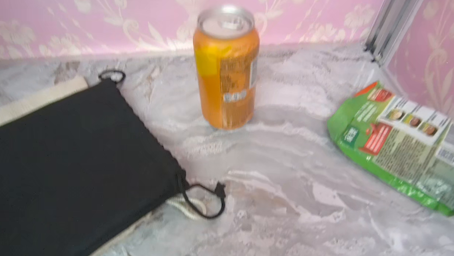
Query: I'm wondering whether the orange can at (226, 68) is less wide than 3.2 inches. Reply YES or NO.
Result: YES
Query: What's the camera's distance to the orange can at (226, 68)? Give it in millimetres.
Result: 230 millimetres
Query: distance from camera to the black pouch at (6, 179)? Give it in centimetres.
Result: 24.3 centimetres
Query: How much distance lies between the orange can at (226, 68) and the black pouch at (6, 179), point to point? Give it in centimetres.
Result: 23.9 centimetres
